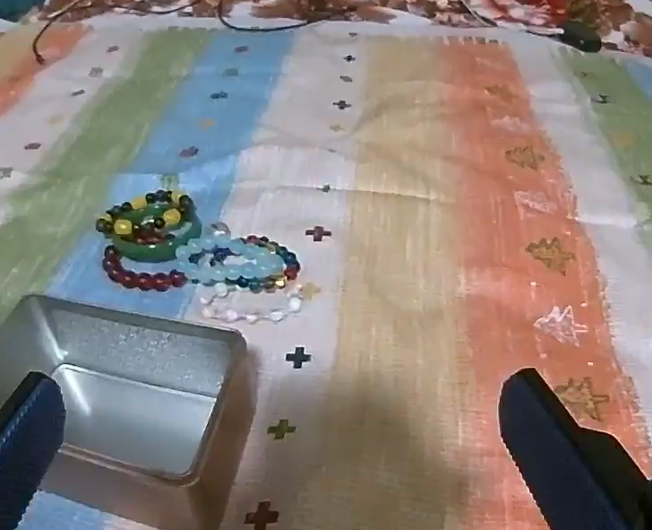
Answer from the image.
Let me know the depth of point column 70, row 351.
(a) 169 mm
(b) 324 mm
b

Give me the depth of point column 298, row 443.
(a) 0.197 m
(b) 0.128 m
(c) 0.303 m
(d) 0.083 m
c

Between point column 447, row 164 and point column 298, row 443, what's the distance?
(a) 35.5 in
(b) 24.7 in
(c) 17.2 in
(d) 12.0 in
d

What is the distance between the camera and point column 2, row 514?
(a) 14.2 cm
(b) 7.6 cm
b

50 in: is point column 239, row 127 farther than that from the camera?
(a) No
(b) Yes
a

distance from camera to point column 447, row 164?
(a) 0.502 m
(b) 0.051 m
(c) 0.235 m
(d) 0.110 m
a

